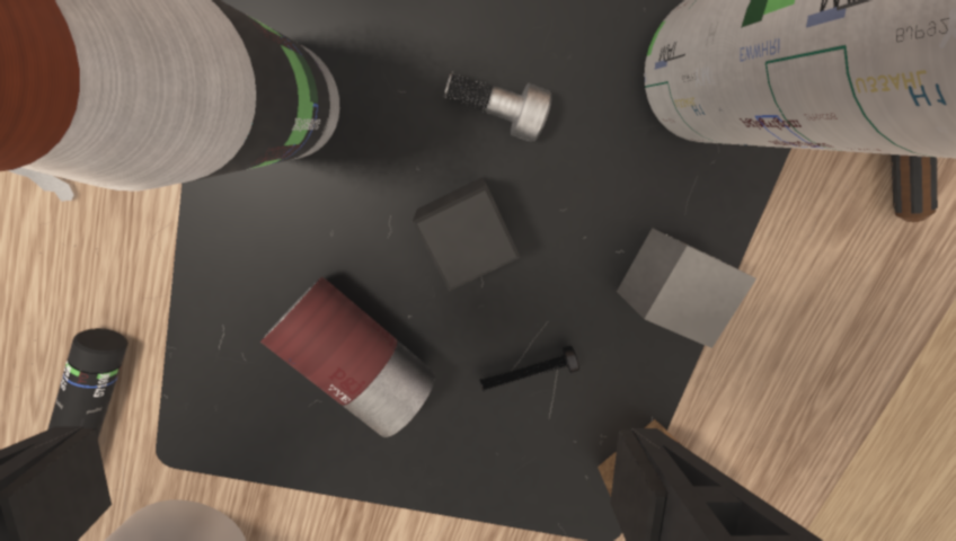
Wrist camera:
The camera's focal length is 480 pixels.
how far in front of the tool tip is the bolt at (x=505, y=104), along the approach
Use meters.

Around 0.114 m forward.

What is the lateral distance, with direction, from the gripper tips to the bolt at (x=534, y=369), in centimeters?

For the bolt at (x=534, y=369): 4.7 cm right.

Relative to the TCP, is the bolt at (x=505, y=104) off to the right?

Yes.

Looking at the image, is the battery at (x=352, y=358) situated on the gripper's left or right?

It's left for the battery at (x=352, y=358).

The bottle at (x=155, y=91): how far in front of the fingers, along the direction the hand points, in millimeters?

That'd be 18 mm.

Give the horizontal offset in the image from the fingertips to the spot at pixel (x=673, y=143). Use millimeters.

Just about 100 mm right.

